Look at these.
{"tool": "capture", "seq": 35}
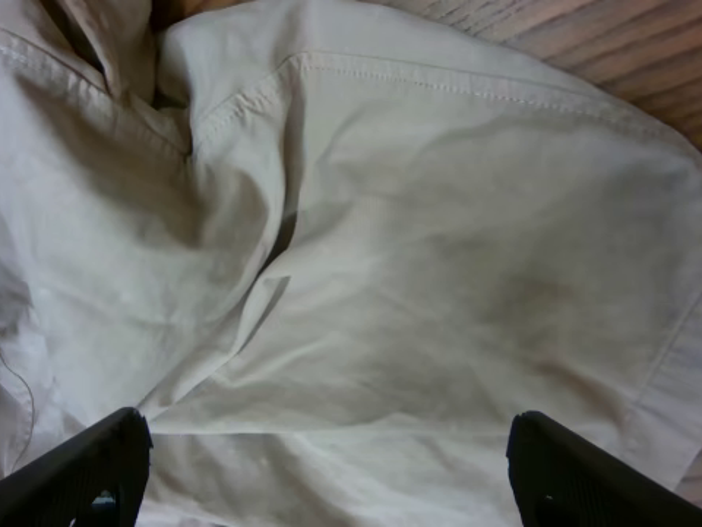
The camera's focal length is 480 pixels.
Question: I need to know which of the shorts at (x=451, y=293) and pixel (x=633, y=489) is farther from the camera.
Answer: The shorts at (x=451, y=293).

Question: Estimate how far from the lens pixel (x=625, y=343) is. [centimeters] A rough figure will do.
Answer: 17 centimeters.

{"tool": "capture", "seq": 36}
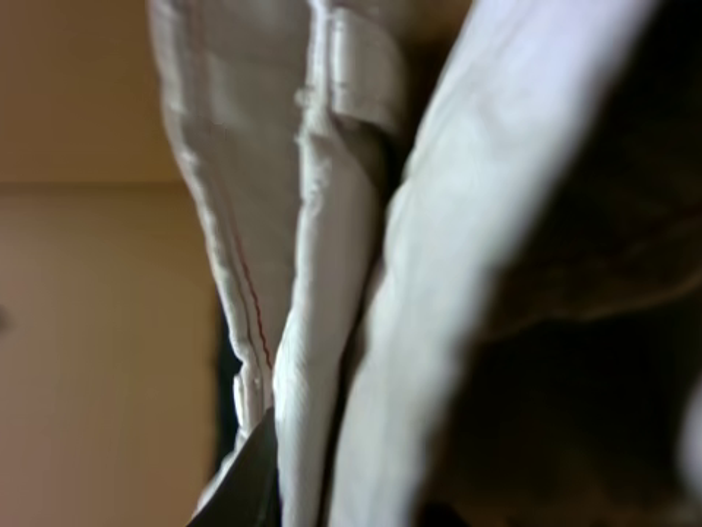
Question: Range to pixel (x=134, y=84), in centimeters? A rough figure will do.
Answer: 57 centimeters.

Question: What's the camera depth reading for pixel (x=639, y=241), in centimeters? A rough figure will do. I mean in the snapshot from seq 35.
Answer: 16 centimeters.

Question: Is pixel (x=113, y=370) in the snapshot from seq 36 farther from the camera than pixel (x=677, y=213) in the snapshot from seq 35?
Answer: Yes.

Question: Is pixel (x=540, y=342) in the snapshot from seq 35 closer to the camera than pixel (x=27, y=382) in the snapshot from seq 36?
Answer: Yes.

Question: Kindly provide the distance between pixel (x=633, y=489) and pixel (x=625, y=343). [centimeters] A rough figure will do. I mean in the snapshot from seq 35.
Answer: 12 centimeters.

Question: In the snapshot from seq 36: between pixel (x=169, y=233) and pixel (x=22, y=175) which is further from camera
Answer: Pixel (x=169, y=233).

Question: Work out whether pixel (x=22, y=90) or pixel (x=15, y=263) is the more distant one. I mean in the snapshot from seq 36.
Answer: Pixel (x=15, y=263).

